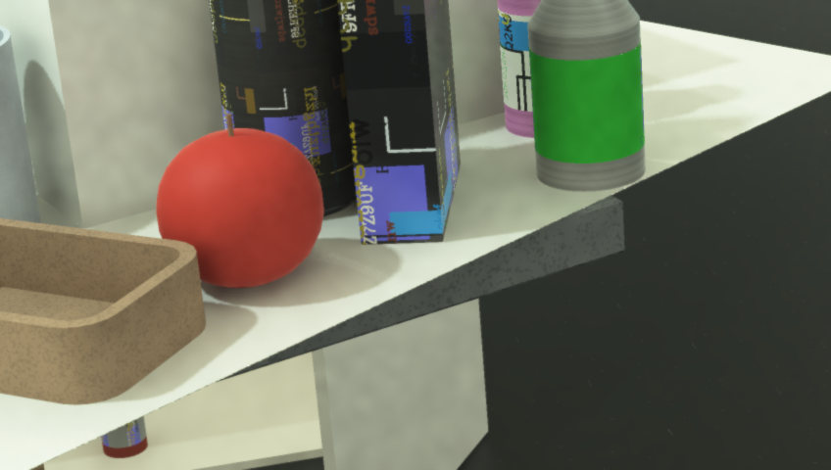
- Now find how far pixel (179, 448) is from pixel (163, 410). In cm, please. A rough figure will do. Write numbers in words.
- twelve centimetres
- Now find how far pixel (315, 404) is from pixel (202, 186). In cm, please. A rough figure will do. Write numbers in words.
- one hundred seventy-two centimetres
- Now find how far pixel (743, 71) is from pixel (101, 343). In cm, please. A rough figure will do. Write numbers in words.
- forty-eight centimetres
- Along the viewing direction, how far away is pixel (101, 343)? In cm, please. A rough figure will do. Write numbers in words.
- eighty centimetres
